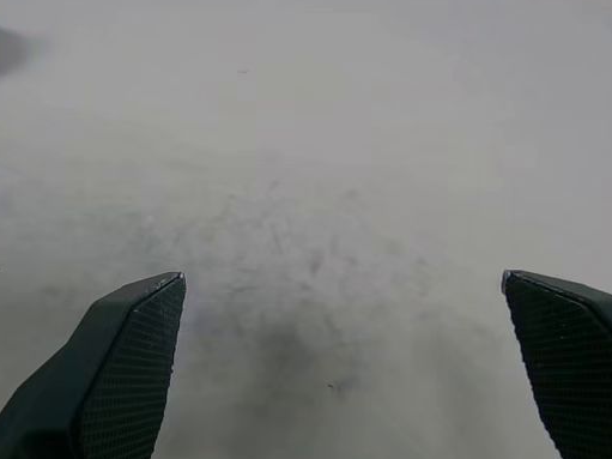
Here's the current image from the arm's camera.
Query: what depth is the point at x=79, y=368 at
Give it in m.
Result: Maybe 0.063 m.
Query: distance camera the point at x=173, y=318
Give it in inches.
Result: Roughly 3.8 in.
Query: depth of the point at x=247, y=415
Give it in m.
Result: Close to 0.127 m.
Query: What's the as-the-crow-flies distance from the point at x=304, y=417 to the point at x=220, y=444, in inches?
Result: I get 0.9 in.
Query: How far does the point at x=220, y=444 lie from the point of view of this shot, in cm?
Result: About 11.9 cm.
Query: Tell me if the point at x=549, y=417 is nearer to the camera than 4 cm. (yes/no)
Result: no
